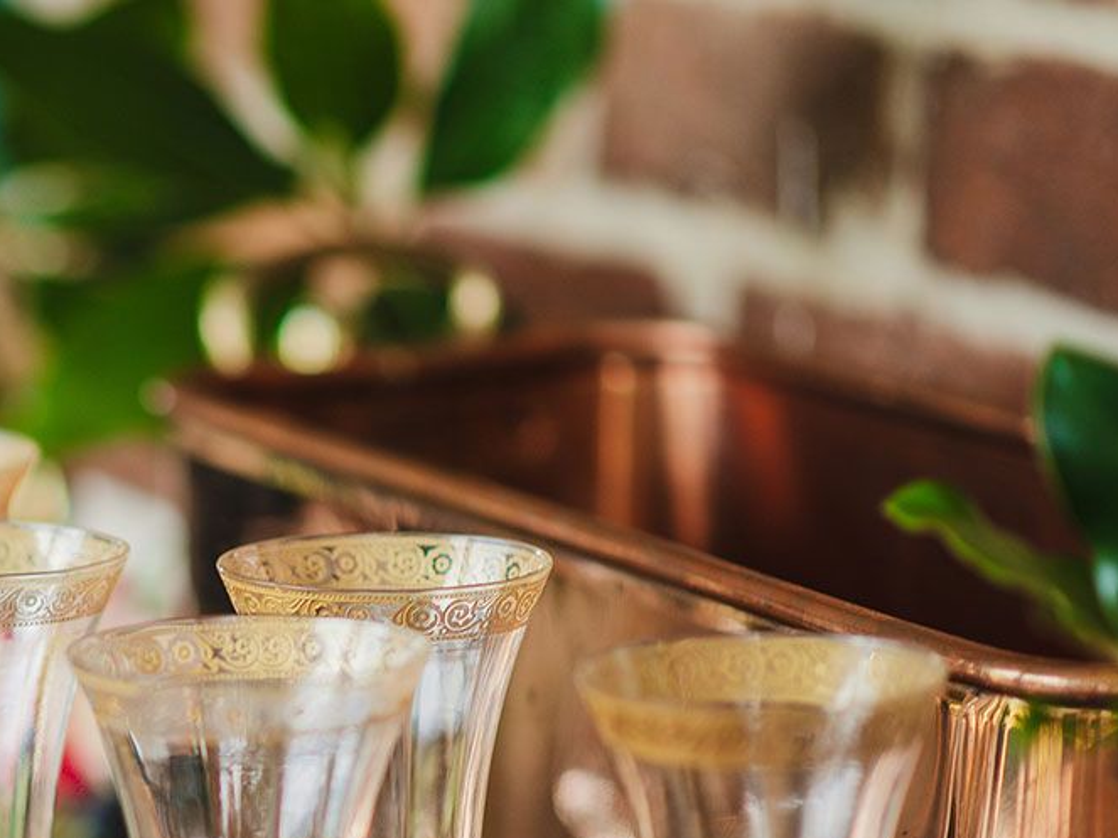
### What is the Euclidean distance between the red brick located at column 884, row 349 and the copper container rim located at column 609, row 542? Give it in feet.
1.0

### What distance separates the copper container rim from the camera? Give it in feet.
3.4

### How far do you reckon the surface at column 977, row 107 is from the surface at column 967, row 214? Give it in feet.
0.1

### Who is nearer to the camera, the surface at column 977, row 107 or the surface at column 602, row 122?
surface at column 977, row 107

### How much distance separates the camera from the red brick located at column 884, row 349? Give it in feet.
4.3

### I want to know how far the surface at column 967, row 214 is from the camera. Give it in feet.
4.1

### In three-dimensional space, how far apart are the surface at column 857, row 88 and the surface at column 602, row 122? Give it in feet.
0.5

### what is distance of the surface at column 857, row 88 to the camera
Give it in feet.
4.3

